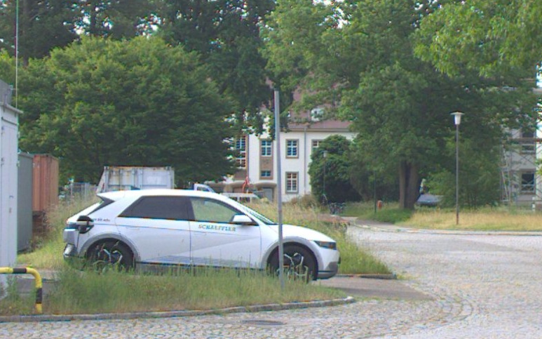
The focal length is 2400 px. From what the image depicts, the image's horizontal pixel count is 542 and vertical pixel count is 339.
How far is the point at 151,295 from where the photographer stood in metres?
32.2

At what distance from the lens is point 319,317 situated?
32.0 metres

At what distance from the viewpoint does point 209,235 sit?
3947cm

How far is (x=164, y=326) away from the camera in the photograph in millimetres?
29691

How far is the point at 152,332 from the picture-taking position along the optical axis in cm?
2887

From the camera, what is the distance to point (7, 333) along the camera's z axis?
28.2 meters

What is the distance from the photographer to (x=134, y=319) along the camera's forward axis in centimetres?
3071

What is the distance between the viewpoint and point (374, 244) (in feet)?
157

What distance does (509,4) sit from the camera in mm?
57184
